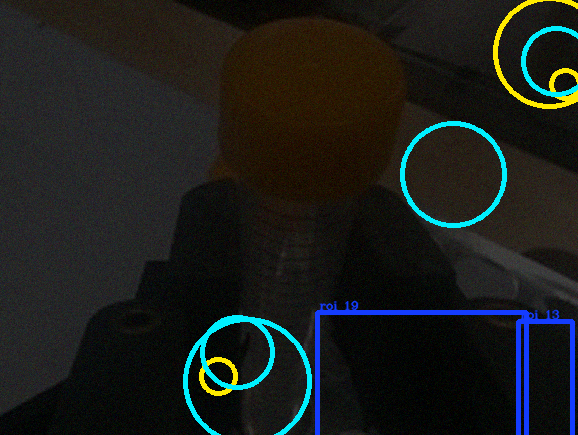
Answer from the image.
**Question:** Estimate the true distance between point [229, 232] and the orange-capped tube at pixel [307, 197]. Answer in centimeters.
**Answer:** 1.9 centimeters.

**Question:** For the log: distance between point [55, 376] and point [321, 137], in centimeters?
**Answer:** 20.1 centimeters.

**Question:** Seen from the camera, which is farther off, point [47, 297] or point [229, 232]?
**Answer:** Point [47, 297].

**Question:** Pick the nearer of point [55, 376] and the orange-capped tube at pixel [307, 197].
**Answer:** The orange-capped tube at pixel [307, 197].

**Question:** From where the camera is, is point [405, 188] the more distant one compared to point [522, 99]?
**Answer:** No.

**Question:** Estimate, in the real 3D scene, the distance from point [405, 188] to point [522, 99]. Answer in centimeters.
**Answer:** 132.9 centimeters.

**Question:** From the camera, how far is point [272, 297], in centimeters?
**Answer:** 8.9 centimeters.

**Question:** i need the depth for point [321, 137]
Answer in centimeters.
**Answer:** 6.2 centimeters.

